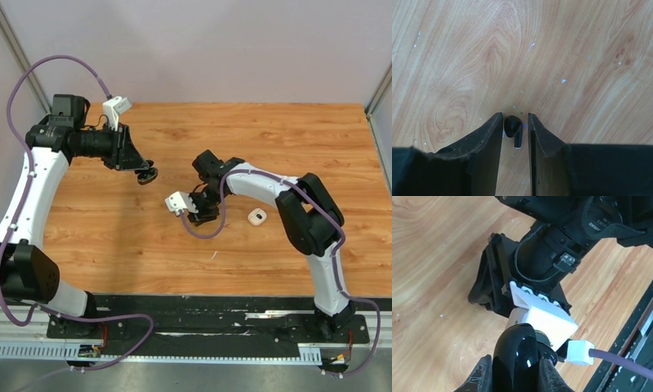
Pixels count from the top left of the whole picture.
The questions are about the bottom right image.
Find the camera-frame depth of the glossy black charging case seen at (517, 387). Somewhere near 13.0 cm.
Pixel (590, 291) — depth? Around 52.9 cm.
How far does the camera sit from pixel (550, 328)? 26.6 cm or so.
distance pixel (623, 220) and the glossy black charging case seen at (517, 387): roughly 17.7 cm
